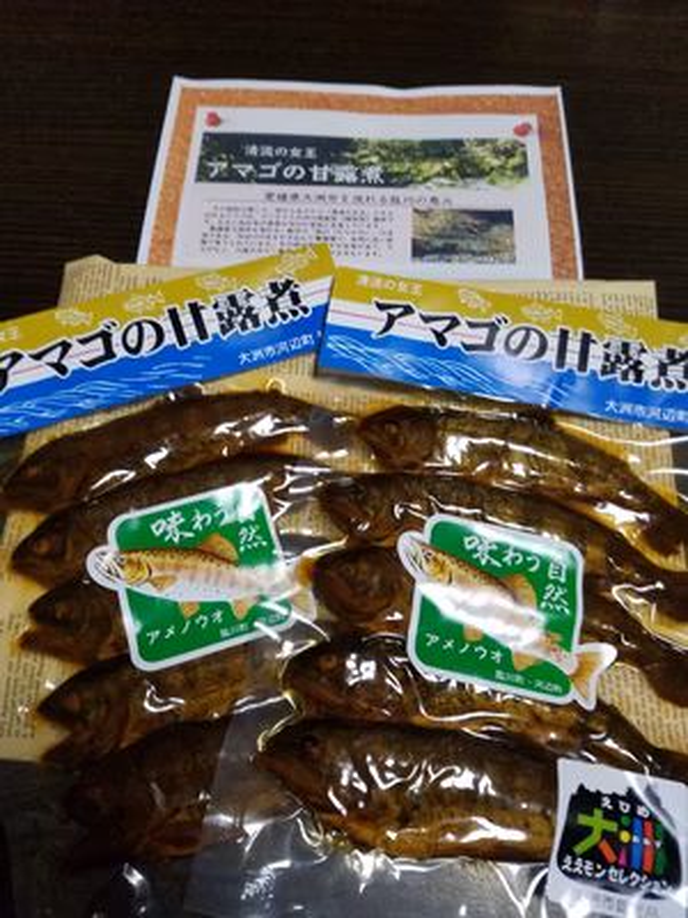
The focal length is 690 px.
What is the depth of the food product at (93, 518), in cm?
27.0
